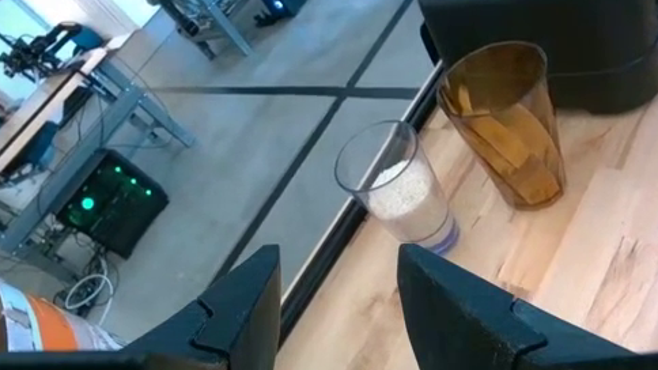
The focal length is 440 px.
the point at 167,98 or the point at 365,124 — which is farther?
the point at 167,98

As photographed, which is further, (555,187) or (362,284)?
(362,284)

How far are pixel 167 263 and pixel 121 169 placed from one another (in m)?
0.73

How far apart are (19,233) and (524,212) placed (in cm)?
289.9

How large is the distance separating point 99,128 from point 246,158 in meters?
1.03

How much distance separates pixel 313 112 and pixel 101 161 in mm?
1337

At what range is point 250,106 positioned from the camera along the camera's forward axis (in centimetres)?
297.8

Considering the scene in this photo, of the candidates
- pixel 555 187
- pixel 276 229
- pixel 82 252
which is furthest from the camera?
pixel 82 252

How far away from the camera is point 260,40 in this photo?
3.65 m

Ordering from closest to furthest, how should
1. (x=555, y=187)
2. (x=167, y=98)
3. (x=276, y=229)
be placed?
(x=555, y=187), (x=276, y=229), (x=167, y=98)

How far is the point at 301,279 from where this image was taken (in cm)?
56.0

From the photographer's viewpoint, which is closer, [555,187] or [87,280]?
[555,187]

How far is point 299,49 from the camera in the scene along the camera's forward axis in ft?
10.20

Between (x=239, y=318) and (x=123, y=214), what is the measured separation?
2.92m

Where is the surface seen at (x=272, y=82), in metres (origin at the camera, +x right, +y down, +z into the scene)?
(-0.393, -0.707, 3.016)

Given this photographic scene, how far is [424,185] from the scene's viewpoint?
0.42 meters

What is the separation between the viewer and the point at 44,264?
271.4 centimetres

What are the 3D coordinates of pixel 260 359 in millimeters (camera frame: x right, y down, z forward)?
(-12, 31, 77)

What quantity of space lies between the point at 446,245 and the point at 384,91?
1.84 metres

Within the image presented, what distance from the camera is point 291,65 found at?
9.911ft

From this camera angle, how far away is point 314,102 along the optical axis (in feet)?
8.36

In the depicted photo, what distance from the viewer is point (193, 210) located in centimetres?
254.6

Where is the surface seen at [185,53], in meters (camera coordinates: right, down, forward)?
(-1.525, -1.392, 4.572)
